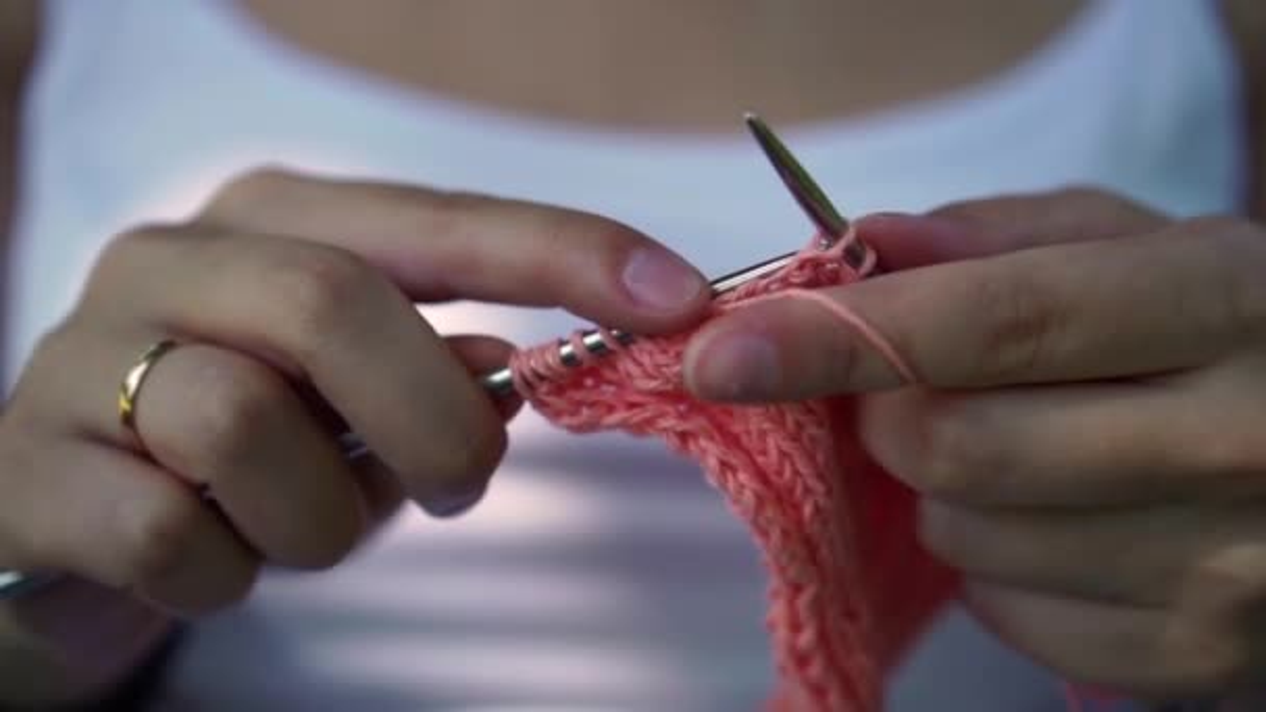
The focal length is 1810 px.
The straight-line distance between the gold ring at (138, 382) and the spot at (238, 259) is 2.6 cm.
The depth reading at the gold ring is 29.6 cm.
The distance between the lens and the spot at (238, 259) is 29.9 cm.
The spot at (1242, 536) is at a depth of 28.7 cm.
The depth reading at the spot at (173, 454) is 29.4 cm.
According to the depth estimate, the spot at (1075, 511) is 28.9 cm from the camera.
